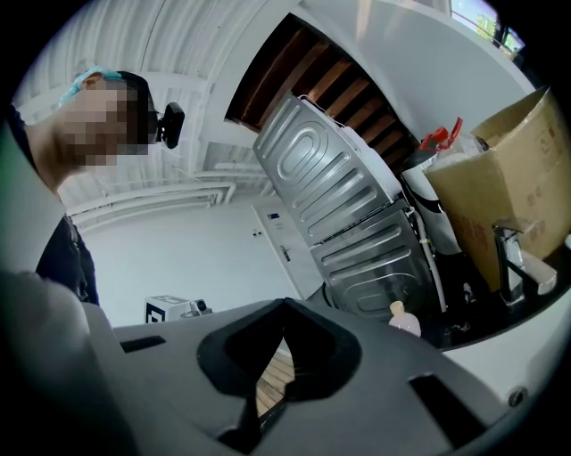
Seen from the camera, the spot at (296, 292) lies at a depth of 86.2 in.
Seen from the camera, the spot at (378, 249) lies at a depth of 19.6 in.
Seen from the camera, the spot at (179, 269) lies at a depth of 54.7 in.
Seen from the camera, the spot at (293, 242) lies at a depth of 105.4 in.
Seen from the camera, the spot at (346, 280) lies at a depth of 24.7 in.
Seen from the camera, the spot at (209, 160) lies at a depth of 60.6 in.
